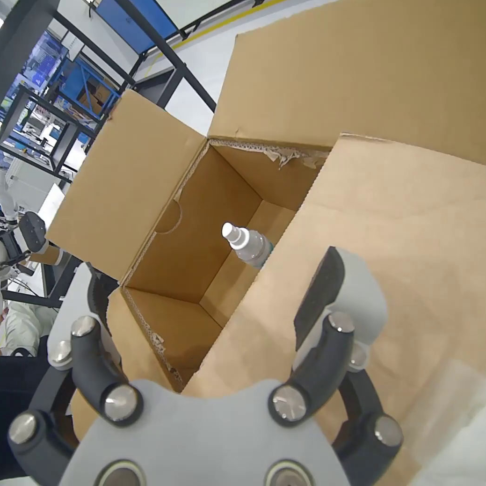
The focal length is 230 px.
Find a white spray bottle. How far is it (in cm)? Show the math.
Pixel: (245, 245)
Opposite edges: (237, 256), (252, 229)
Apparent span = √((252 - 237)² + (256 - 229)²) = 31 px
Actual span ≈ 3.3 cm
Distance = focal length × actual span / apparent span = 230 × 3.3 / 31 = 24.5 cm
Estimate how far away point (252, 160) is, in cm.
25.0
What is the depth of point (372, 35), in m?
0.14
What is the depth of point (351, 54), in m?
0.15
